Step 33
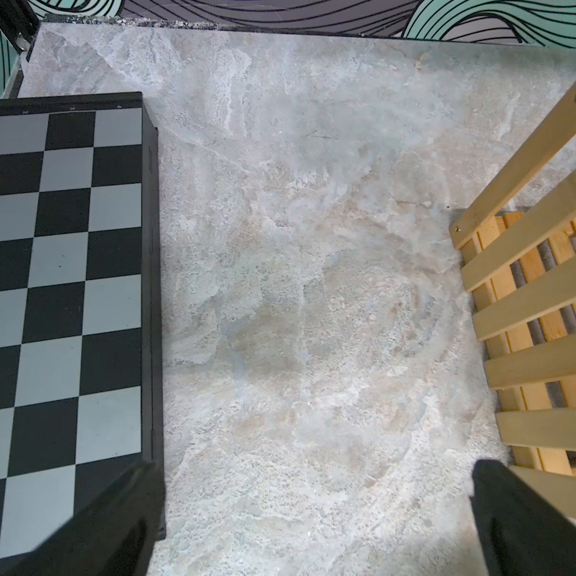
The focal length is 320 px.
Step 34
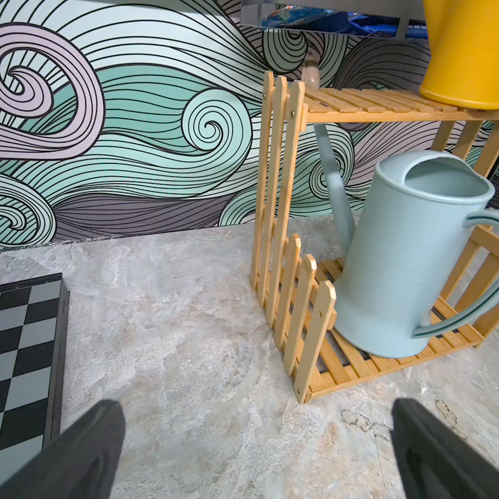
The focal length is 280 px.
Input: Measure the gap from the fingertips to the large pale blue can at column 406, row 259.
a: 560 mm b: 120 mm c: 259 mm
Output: c
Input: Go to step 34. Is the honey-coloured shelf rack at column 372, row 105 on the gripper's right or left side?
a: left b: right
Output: b
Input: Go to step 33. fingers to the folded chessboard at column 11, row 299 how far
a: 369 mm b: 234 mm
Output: b
